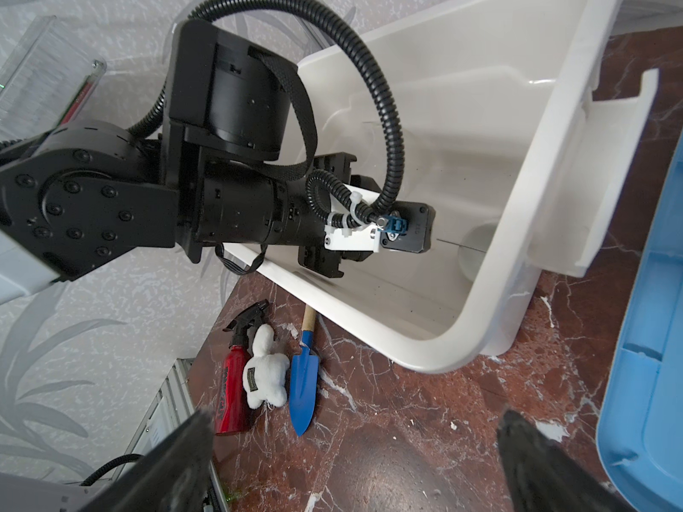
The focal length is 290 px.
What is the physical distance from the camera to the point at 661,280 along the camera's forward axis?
8.12 inches

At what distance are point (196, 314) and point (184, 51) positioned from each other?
1.984 ft

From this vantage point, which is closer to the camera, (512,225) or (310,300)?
(512,225)

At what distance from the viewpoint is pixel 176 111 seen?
0.160 m

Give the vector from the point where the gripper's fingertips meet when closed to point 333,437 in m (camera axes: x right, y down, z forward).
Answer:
(-0.012, 0.153, 0.251)

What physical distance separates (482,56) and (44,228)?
30.8 cm

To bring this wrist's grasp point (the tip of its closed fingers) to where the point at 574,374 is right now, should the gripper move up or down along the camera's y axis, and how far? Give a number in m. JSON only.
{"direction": "down", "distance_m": 0.039}

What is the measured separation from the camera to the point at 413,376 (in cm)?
31.0

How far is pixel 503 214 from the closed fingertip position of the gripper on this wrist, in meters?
0.110

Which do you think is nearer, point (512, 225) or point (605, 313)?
point (512, 225)

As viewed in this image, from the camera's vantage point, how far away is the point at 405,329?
0.164 meters

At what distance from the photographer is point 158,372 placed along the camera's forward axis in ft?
2.134

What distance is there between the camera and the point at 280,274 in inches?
9.10

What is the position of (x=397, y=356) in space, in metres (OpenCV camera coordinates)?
(0.029, 0.048, 0.145)

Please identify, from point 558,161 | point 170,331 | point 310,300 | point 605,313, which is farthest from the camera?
point 170,331

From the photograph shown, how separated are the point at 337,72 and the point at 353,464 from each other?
419 millimetres

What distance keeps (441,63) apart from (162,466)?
31.3 centimetres

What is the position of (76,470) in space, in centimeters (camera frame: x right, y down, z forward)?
(-55.0, 41.9, 61.5)

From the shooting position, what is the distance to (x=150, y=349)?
0.626 m

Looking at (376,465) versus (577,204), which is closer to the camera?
(577,204)

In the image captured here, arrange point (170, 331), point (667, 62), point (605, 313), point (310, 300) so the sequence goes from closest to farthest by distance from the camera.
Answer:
point (310, 300)
point (605, 313)
point (667, 62)
point (170, 331)

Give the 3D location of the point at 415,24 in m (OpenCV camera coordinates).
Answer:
(0.063, -0.183, 0.242)

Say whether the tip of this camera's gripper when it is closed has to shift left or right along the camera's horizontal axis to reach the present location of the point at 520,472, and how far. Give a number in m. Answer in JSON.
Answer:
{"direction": "right", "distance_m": 0.048}

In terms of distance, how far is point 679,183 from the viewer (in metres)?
0.216

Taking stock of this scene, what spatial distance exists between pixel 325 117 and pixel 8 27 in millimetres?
420

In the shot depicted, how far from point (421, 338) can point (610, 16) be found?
0.565 ft

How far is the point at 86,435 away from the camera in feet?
1.987
